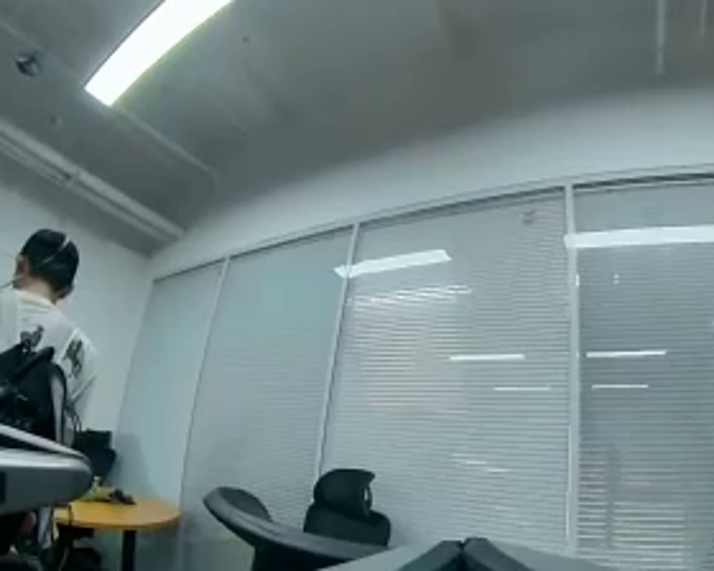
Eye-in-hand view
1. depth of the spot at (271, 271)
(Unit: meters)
2.548 m.
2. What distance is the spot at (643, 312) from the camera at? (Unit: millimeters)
1166 mm.
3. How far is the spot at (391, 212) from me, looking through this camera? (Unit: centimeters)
211.0 cm.
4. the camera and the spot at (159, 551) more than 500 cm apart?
No.
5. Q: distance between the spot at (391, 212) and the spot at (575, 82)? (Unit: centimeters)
122.4 cm.
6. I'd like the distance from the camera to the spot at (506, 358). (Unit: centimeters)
141.6 cm.
